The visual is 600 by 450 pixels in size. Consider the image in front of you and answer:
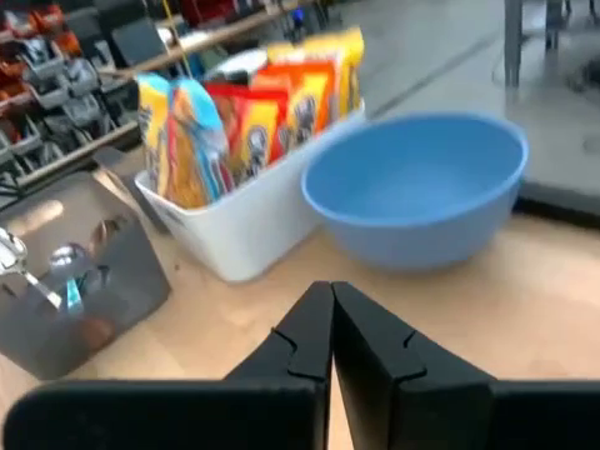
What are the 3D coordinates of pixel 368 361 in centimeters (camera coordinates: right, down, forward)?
(1.2, 2.4, 7.1)

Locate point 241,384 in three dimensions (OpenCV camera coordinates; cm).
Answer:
(-0.5, 1.4, 3.5)

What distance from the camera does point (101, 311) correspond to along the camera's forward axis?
0.843 feet

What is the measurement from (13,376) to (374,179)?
278mm

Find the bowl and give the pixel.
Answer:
(419, 185)

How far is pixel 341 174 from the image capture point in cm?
29.8

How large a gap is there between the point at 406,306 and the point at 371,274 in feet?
0.102

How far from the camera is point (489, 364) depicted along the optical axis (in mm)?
185

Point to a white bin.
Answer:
(250, 225)

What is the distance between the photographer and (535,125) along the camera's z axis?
5.633 ft

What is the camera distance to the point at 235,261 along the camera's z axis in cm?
26.1

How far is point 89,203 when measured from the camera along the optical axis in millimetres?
284

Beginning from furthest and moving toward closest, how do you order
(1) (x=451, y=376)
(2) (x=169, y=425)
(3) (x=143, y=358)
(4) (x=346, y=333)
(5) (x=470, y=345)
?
(3) (x=143, y=358) > (5) (x=470, y=345) > (4) (x=346, y=333) > (1) (x=451, y=376) > (2) (x=169, y=425)

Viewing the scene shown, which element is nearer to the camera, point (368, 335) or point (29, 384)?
point (368, 335)

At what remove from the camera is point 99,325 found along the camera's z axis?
25.7 cm

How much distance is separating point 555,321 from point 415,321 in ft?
0.210

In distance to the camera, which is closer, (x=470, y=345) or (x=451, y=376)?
(x=451, y=376)

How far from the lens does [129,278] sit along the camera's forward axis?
26.2 centimetres
